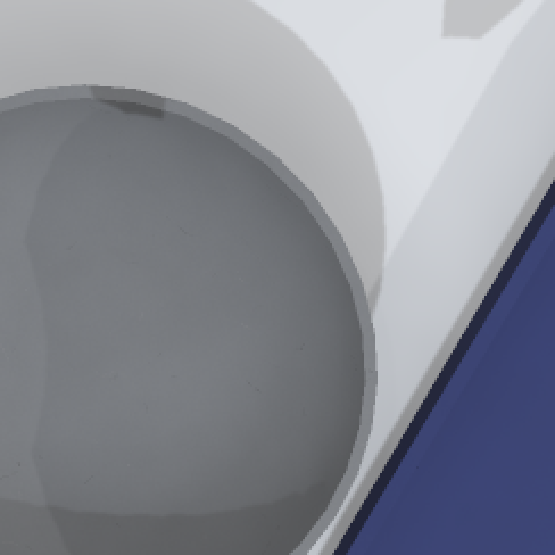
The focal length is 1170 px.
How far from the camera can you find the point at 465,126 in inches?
12.42

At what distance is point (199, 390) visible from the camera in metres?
0.32

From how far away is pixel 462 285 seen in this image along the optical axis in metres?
0.32

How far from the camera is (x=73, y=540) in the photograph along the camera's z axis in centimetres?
31.6

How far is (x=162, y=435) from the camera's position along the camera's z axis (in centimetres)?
32.3

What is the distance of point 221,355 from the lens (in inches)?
12.59

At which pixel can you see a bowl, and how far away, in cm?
(94,362), 32.0 cm
